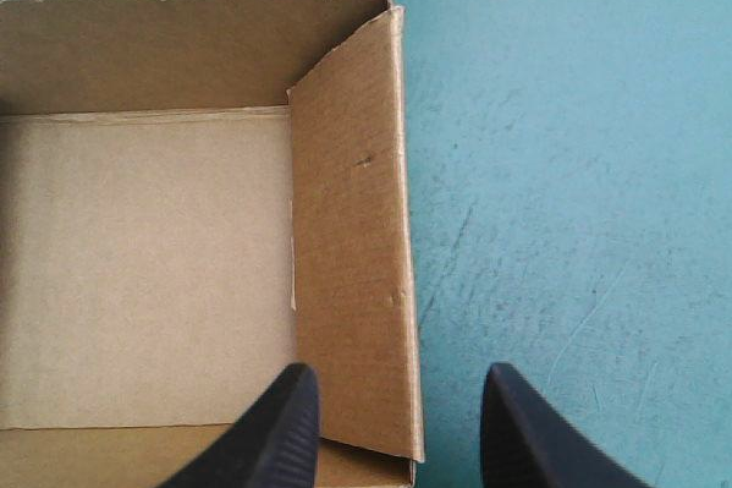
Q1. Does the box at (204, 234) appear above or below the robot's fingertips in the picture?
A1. above

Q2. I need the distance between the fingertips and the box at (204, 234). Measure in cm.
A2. 23

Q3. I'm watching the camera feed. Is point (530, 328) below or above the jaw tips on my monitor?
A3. above

